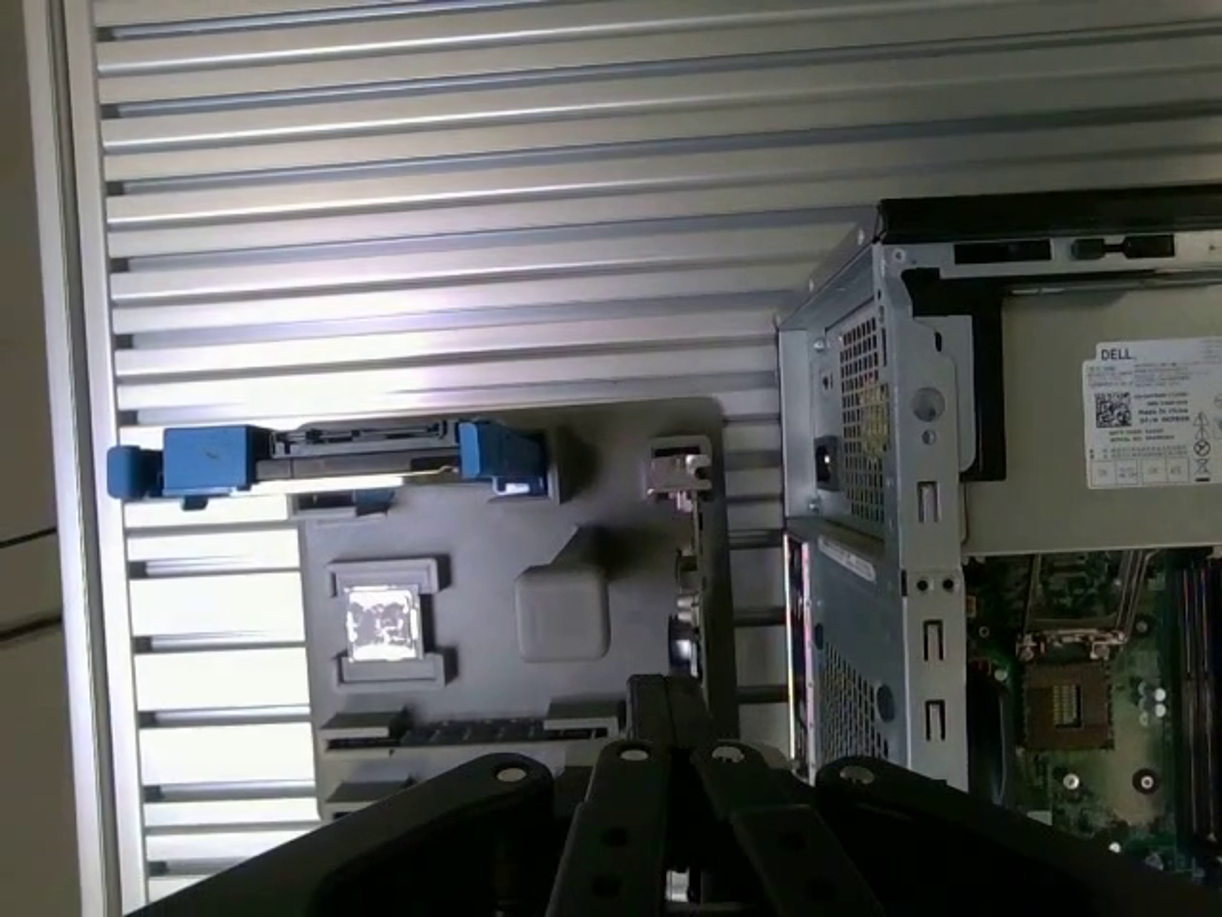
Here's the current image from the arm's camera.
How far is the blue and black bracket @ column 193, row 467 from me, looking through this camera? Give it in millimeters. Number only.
227
